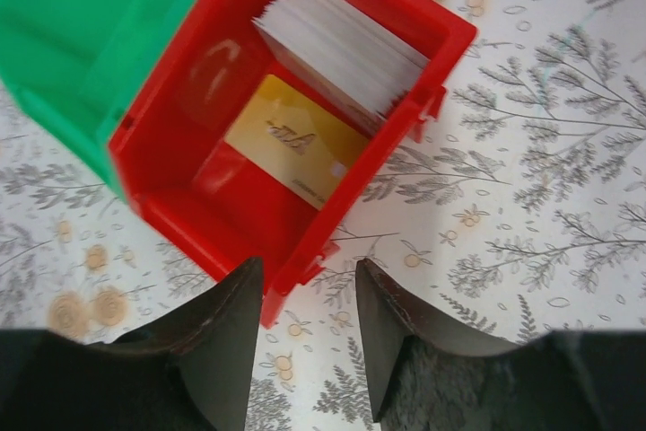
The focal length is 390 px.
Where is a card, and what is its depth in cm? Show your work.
Pixel: (302, 145)
Edge pixels: (271, 175), (319, 106)
Apparent size = sqrt((319 - 271)**2 + (175 - 106)**2) = 84 px
Physical size ~ 5.4 cm
Distance from the camera = focal length * physical size / apparent size = 390 * 5.4 / 84 = 25.1 cm
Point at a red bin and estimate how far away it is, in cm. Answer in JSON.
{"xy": [231, 217], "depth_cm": 26.2}
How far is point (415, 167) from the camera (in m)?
0.238
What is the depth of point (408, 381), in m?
0.067
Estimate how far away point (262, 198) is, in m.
0.257
